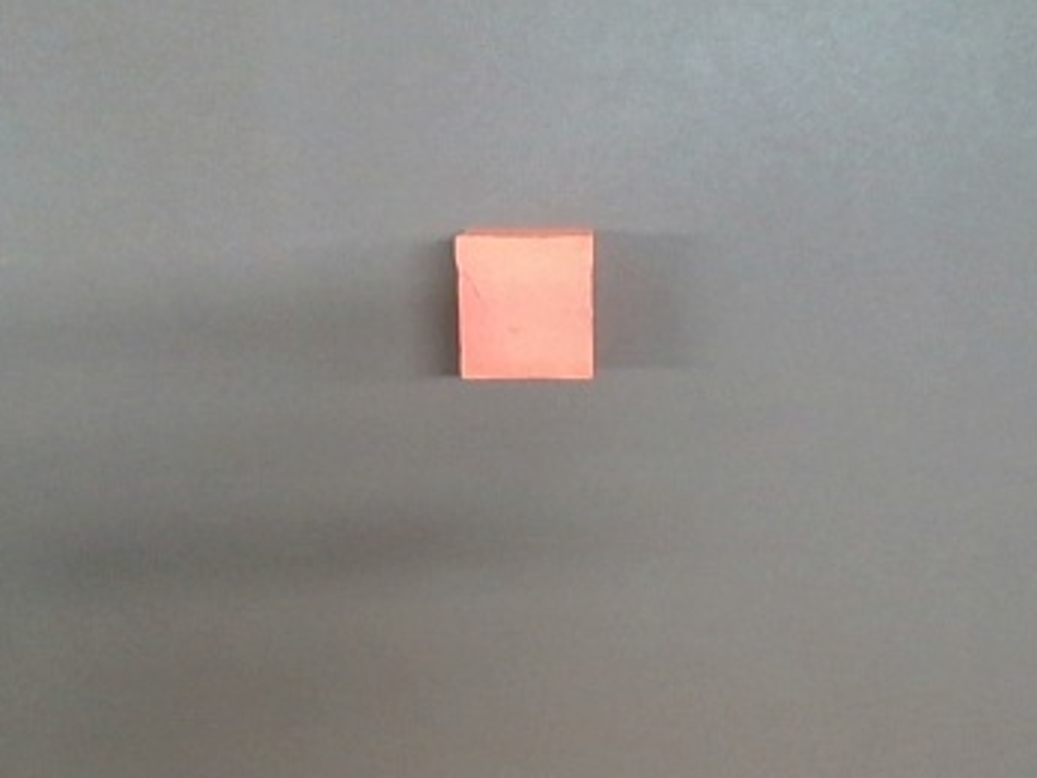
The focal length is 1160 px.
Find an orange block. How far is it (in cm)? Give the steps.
Pixel: (522, 278)
Endpoints: (525, 231), (525, 377)
Apparent size = 377 - 231 = 146 px
Physical size: about 6.5 cm
Distance from the camera = focal length * physical size / apparent size = 1160 * 6.5 / 146 = 51.6 cm
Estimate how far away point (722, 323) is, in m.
0.559
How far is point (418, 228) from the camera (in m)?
0.549
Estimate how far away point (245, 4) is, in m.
0.519
